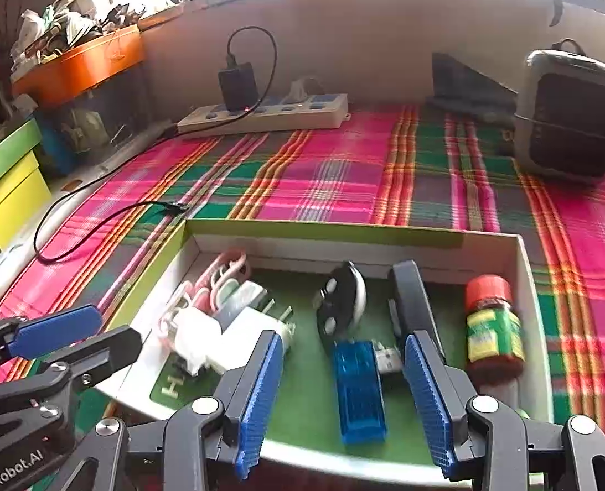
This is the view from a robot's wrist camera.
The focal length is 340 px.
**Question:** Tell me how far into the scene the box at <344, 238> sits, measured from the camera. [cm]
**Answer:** 22.0 centimetres

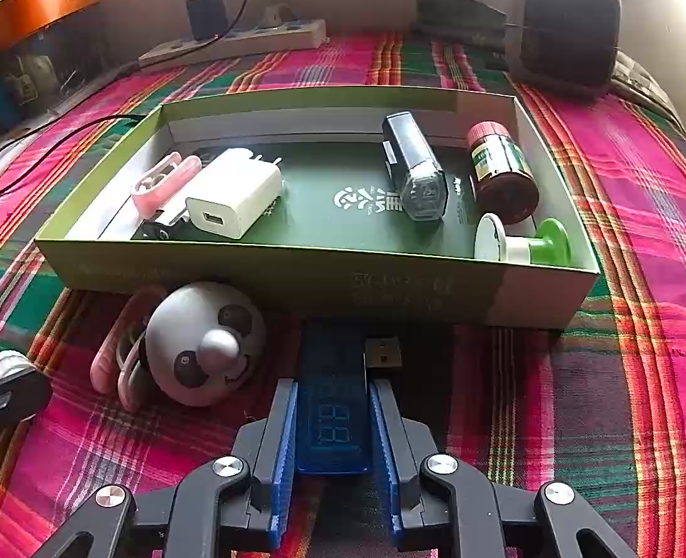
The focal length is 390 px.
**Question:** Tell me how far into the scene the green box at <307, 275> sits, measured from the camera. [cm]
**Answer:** 13.2 centimetres

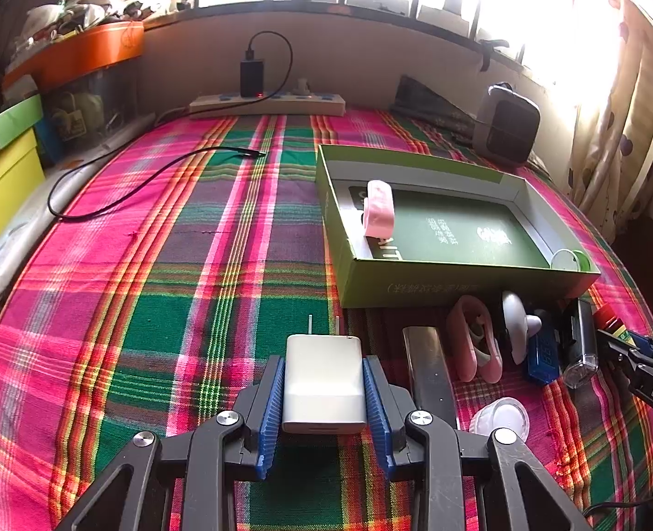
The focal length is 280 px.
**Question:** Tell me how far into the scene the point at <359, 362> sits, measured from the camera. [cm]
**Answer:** 11.0 centimetres

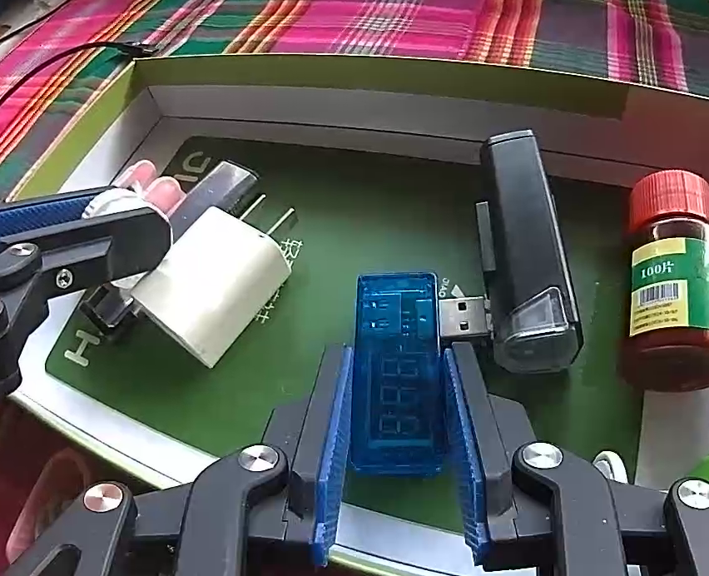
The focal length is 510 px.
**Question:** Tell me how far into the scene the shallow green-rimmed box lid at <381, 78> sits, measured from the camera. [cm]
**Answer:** 16.6 centimetres

